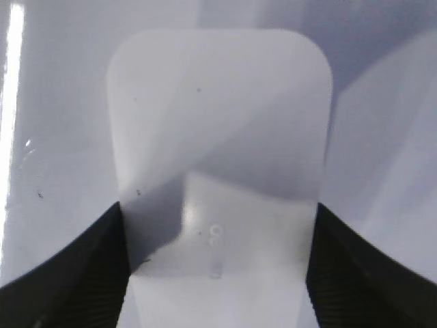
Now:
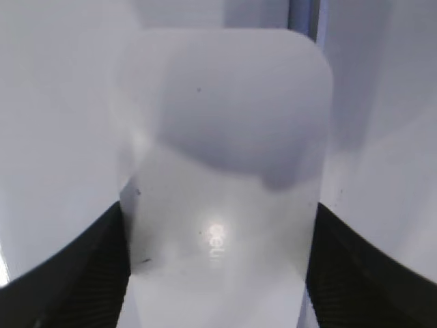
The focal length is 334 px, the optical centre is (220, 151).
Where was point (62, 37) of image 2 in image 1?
[390, 135]
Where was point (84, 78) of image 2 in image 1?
[385, 171]
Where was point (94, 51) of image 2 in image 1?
[407, 154]
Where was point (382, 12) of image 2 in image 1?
out of view
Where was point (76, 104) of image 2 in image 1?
[365, 188]
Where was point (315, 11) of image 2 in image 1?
out of view
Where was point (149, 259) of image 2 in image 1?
moved
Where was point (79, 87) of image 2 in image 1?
[376, 176]
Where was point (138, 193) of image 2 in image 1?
moved
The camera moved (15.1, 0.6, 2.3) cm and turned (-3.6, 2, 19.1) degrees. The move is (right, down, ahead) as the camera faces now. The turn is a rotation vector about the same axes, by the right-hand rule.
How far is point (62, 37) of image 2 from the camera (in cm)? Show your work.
Match in image 1: (390, 135)
Lens distortion: small
Corrected for the turn = (390, 135) rotated by (3.6, -2, -19.1) degrees = (360, 62)
Disparity in x = 360 − 62 = 298 px
Pixels from centre = 360 − 220 = 140 px
Depth = (focal length × move right − pixels from centre × move ahead) ÷ disparity = (334 × 15.1 − 140 × 2.3) ÷ 298 = (5043.4 − 322) ÷ 298 = 4721.4 ÷ 298 = 15.8 cm
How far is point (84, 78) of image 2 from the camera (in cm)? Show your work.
Match in image 1: (385, 171)
Lens distortion: small
Corrected for the turn = (385, 171) rotated by (3.6, -2, -19.1) degrees = (366, 98)
Disparity in x = 366 − 84 = 282 px
Pixels from centre = 366 − 220 = 146 px
Depth = (focal length × move right − pixels from centre × move ahead) ÷ disparity = (334 × 15.1 − 146 × 2.3) ÷ 282 = (5043.4 − 335.8) ÷ 282 = 4707.6 ÷ 282 = 16.7 cm
